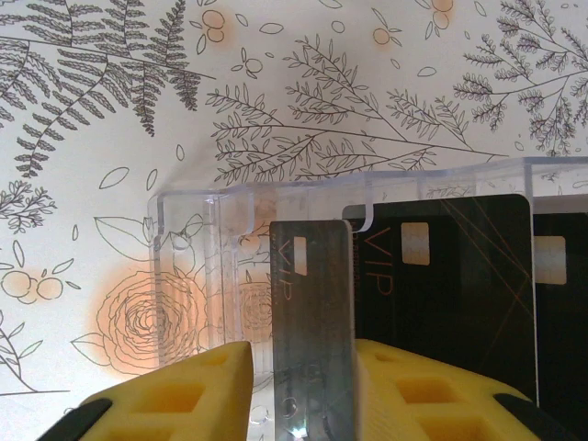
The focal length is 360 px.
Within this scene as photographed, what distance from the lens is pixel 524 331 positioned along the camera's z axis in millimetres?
73

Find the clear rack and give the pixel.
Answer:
[194, 277]

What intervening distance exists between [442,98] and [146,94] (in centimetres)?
14.0

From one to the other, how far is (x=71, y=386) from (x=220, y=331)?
0.186ft

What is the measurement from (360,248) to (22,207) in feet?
0.392

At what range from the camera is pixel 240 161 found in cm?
15.1

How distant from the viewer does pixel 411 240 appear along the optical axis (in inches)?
3.71

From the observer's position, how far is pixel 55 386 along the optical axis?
0.426ft

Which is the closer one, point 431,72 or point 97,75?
point 97,75

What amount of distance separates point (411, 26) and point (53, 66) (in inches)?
6.24

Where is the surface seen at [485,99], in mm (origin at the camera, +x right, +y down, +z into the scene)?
(101, -65, 191)

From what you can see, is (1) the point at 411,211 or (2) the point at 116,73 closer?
(1) the point at 411,211

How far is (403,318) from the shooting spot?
0.315ft

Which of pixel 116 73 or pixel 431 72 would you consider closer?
pixel 116 73

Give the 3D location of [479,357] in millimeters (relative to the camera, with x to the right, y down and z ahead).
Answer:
(42, 31, 81)

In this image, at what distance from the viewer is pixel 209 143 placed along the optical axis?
14.7 centimetres

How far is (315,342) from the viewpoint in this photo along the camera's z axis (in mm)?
101

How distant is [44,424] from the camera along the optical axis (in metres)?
0.129
